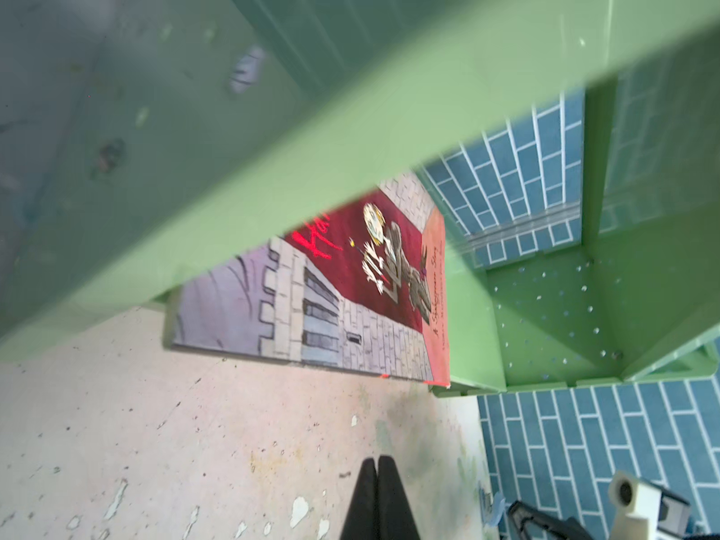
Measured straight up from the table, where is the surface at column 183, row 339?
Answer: roughly 134 millimetres
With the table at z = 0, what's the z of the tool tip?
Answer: roughly 154 millimetres
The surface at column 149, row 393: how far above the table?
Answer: roughly 0 millimetres
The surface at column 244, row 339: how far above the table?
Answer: roughly 134 millimetres
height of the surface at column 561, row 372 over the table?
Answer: roughly 204 millimetres
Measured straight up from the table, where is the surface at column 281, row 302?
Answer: roughly 134 millimetres
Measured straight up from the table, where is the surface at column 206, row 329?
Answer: roughly 134 millimetres
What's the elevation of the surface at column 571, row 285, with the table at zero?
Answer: roughly 244 millimetres
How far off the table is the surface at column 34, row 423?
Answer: roughly 0 millimetres
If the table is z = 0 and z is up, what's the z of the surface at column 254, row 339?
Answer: roughly 134 millimetres
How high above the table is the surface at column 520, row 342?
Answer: roughly 159 millimetres
